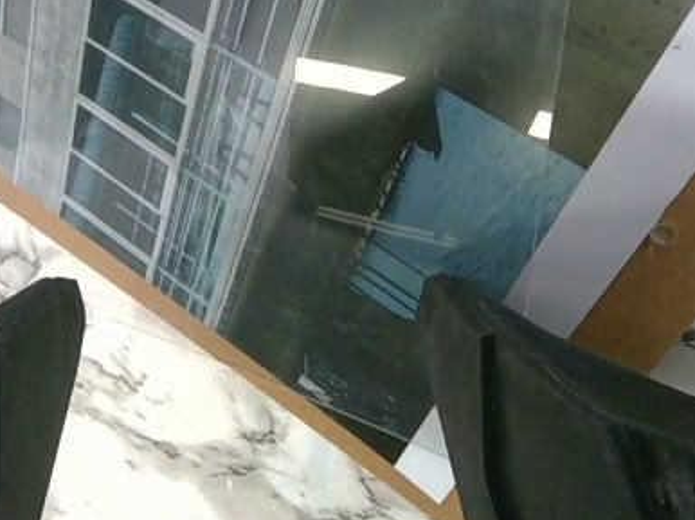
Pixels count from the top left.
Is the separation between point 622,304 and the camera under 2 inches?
no
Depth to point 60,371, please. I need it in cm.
13.0 centimetres
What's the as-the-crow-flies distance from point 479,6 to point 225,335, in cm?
11.6 centimetres
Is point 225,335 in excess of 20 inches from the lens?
no
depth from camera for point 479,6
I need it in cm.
12.5 centimetres
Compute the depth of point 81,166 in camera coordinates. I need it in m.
0.198 metres
